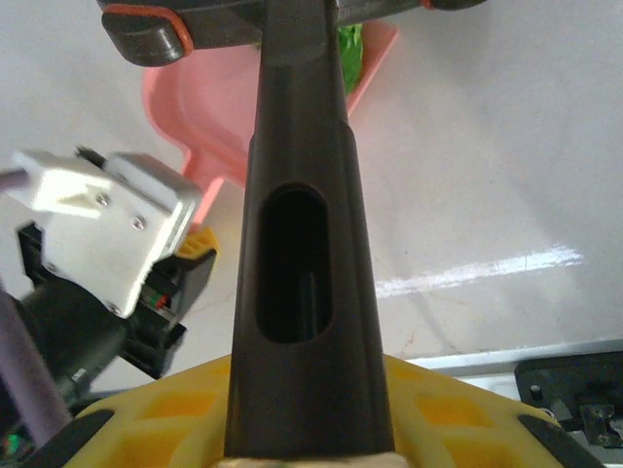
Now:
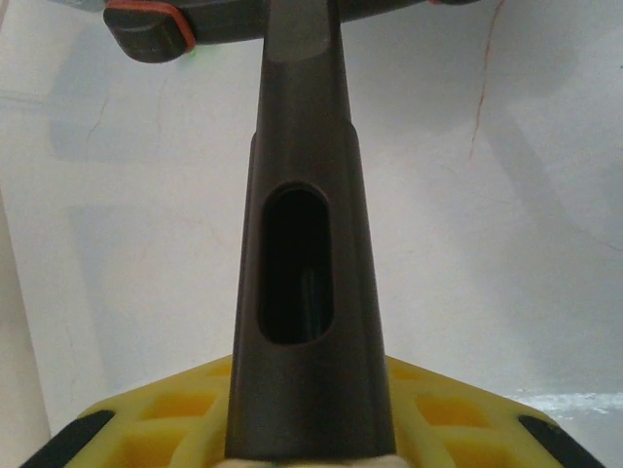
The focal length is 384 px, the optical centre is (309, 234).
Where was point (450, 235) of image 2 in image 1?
[440, 63]
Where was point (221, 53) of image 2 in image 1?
out of view
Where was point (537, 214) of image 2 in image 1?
[513, 38]
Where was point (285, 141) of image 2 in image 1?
on the gripper
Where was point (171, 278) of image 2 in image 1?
[120, 148]
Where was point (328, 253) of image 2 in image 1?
on the gripper
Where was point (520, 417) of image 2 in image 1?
on the gripper
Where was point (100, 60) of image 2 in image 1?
out of view
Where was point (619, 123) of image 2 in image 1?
out of view
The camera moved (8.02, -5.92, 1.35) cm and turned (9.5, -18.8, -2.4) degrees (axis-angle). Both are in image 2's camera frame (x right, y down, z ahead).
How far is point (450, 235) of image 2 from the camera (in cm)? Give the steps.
Match in image 1: (440, 63)
Lens distortion: small
Corrected for the turn = (440, 63) rotated by (-9.5, 18.8, 2.4) degrees = (598, 120)
Shift in x = 598 - 450 = 148 px
Pixels from centre = 598 - 309 = 289 px
Depth = (focal length × move right - pixels from centre × move ahead) / shift = (384 × 8.02 - 289 × 1.35) / 148 = (3079.68 - 390.15) / 148 = 2689.53 / 148 = 18.2 cm
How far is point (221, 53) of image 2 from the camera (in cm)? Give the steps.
Match in image 1: out of view, so can't triangulate
Depth by eye ≈ 27.1 cm
